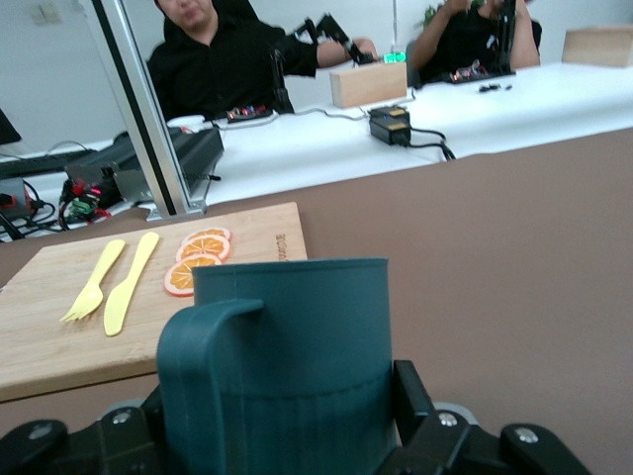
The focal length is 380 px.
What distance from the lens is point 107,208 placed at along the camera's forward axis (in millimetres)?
652

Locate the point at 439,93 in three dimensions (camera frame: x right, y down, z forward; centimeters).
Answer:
(34.0, -42.0, 108.1)

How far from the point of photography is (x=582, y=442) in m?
0.21

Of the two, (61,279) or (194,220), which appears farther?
(194,220)

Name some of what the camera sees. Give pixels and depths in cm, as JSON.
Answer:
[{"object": "handle", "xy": [193, 367], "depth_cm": 9.1}]

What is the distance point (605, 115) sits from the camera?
2.327ft

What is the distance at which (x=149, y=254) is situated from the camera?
416mm

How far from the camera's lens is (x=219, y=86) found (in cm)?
130.3

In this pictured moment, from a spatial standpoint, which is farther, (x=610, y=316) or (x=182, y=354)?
(x=610, y=316)

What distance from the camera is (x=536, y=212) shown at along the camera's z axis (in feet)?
1.39

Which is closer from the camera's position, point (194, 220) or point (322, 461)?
point (322, 461)

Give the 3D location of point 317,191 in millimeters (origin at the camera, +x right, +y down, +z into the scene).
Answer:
(-2, -73, 561)

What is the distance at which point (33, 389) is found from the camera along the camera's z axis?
0.941 feet

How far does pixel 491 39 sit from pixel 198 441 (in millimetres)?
1802

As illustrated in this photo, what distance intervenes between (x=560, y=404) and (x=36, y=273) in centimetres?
50.7

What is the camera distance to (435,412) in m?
0.11

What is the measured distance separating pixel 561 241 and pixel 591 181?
0.16m

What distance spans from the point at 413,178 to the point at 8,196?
675mm
